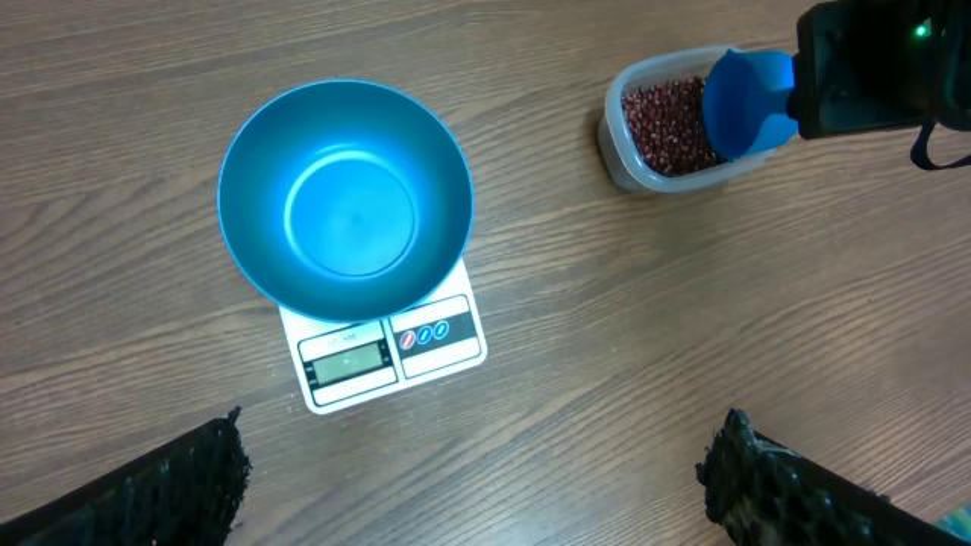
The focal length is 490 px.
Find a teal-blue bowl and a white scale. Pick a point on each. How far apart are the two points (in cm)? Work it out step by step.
Teal-blue bowl: at (345, 197), depth ≈ 39.5 cm
White scale: at (386, 348), depth ≈ 40.2 cm
Gap across the image ≈ 12.5 cm
Depth gap = 40.2 − 39.5 = 0.7 cm
Total distance = √(gap across the image² + depth gap²) = √(12.5² + 0.7²) = 12.5 cm
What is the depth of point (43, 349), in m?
0.367
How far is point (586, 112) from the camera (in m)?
0.487
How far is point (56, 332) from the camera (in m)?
0.370
